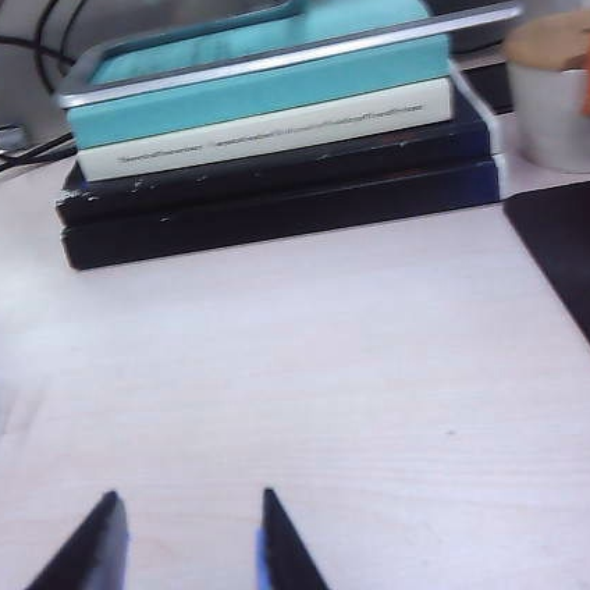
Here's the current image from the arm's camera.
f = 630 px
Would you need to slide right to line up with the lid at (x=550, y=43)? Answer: yes
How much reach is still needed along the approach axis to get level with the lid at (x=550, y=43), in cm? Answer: 34.8 cm
